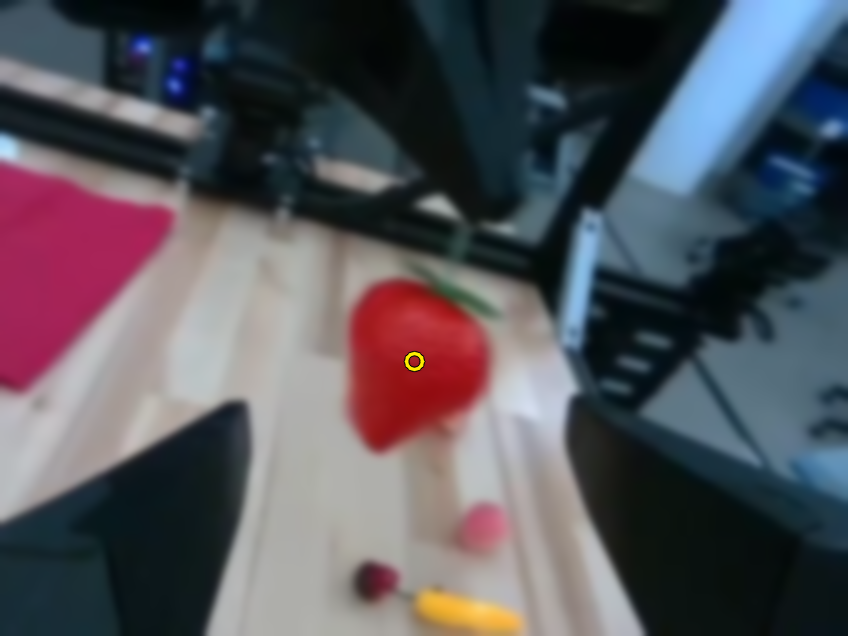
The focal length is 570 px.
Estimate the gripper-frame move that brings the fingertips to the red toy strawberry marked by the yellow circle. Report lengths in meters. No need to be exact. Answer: right 0.00 m, up 0.01 m, forward 0.01 m
